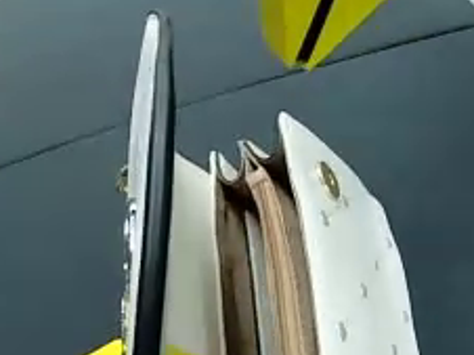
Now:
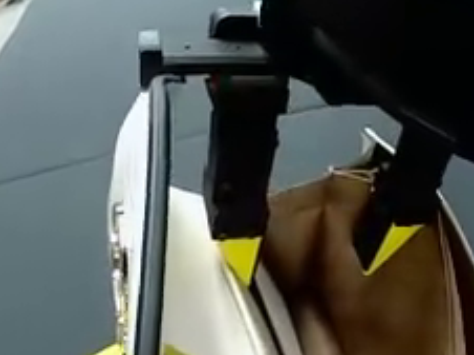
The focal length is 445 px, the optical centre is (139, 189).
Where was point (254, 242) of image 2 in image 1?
moved
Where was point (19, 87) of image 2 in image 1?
[11, 60]
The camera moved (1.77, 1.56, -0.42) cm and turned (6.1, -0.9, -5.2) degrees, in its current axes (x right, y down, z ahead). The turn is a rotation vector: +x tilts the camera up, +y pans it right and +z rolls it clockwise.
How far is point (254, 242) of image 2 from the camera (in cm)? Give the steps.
Match in image 1: it moved, so can't triangulate
Depth ≈ 17.9 cm
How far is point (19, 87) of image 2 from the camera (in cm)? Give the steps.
Match in image 1: (11, 60)
Lens distortion: too large to triangulate
Depth ≈ 66.3 cm
